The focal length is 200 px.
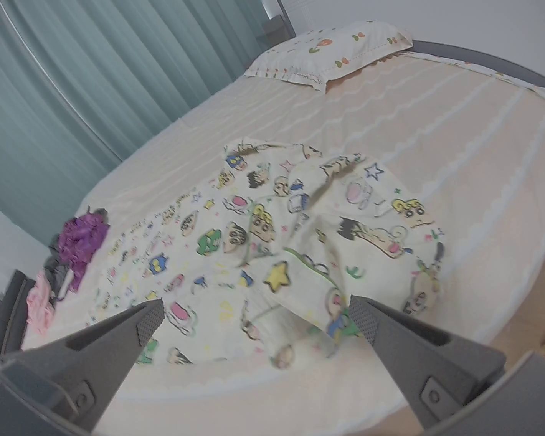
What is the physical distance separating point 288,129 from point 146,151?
3.093 feet

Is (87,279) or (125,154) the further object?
(125,154)

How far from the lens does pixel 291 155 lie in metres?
0.315

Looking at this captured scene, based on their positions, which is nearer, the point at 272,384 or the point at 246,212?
the point at 272,384

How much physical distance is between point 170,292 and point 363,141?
1.246 ft

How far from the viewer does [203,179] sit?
17.07 inches

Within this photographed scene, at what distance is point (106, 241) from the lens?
19.41 inches

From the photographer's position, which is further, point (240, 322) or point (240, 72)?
point (240, 72)

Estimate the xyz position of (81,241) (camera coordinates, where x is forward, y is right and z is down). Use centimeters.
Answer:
(47.8, -62.2, 9.0)

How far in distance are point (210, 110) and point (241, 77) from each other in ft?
1.324

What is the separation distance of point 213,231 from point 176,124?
0.983 metres

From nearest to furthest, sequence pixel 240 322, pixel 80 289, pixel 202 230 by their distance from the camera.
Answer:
pixel 240 322 < pixel 202 230 < pixel 80 289

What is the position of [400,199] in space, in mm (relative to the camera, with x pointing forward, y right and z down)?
(212, 150, -20)

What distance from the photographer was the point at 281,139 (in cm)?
39.8

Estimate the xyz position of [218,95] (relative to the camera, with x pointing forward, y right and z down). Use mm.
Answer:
(976, -295, -691)

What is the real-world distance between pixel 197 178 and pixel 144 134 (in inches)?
50.82

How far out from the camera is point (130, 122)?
118.4 centimetres

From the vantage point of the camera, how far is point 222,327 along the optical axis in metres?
0.204

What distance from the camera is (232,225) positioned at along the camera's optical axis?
0.288m

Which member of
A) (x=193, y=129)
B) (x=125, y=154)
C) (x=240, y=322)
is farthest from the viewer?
(x=125, y=154)

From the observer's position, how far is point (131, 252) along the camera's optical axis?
380 millimetres

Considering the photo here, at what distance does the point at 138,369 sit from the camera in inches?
7.93

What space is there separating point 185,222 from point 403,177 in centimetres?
37.1
